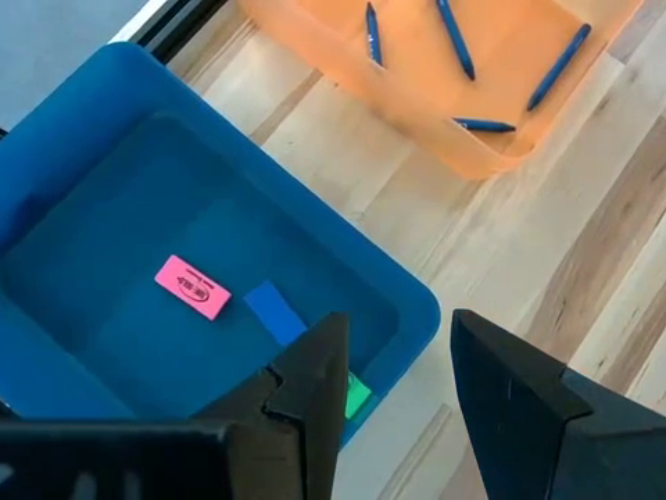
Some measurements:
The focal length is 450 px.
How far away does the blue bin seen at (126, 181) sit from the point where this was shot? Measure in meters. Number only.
0.327
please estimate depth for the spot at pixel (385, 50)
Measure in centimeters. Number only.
34.3
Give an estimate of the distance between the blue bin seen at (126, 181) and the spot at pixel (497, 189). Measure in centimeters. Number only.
26.6
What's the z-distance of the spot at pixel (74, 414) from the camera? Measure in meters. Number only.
0.268
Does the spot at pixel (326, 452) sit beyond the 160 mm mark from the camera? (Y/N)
N
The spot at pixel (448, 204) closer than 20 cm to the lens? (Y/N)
N
